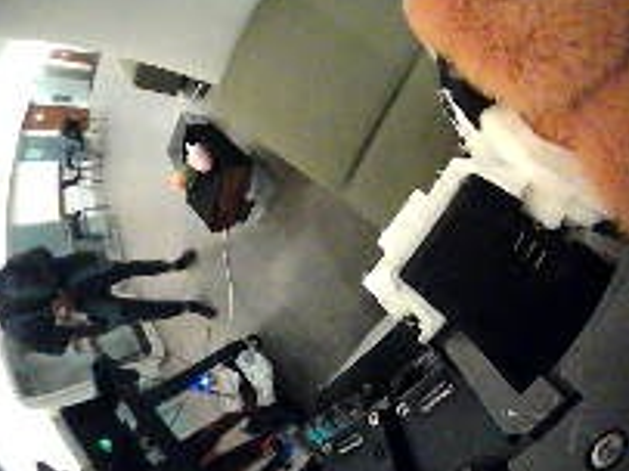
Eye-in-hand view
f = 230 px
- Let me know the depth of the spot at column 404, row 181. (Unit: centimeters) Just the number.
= 43.1
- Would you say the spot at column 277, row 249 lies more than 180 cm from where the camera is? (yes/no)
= No
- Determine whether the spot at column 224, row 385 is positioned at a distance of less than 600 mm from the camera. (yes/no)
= No
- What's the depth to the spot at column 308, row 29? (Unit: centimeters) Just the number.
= 45.9
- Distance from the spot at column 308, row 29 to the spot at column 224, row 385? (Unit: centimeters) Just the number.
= 163.4
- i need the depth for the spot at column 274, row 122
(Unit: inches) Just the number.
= 22.7
